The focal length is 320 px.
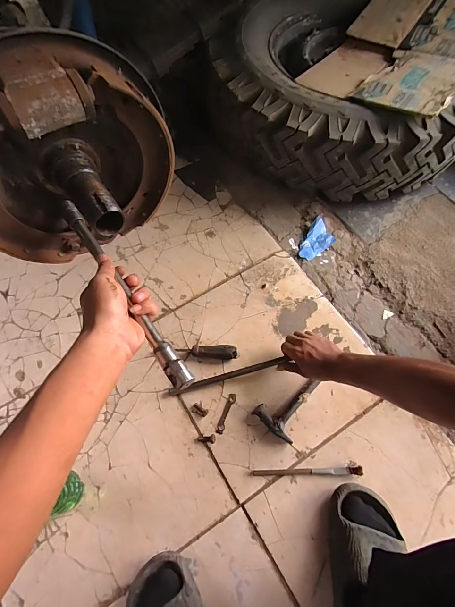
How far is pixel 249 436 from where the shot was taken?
606 mm

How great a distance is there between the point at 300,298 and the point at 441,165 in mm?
472

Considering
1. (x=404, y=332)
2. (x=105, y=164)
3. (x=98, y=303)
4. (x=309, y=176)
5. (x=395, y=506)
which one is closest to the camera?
(x=98, y=303)

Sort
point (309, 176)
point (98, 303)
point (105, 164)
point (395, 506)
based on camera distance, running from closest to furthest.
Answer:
1. point (98, 303)
2. point (105, 164)
3. point (395, 506)
4. point (309, 176)

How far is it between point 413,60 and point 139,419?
1.055 metres

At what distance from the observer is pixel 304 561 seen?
0.528m

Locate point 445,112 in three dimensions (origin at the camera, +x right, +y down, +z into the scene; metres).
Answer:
(0.475, -0.415, 0.689)

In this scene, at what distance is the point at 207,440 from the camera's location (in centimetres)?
60.6

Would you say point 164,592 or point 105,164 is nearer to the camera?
point 105,164

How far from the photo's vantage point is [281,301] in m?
0.729

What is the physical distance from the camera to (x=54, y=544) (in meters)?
0.535

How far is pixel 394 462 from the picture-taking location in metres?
0.588

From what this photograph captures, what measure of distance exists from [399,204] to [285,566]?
33.37 inches

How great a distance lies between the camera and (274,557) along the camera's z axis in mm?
531

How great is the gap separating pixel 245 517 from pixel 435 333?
1.788 feet

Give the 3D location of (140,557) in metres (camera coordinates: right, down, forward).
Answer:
(-0.146, 0.427, 0.532)

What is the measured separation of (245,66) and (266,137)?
195 mm

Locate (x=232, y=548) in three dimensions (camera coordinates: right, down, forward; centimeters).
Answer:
(0.9, 41.6, 53.8)

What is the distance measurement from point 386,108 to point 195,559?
3.129ft

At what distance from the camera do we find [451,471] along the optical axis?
58.1cm

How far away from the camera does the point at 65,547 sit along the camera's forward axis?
0.535 metres

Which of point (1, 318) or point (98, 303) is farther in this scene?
point (1, 318)
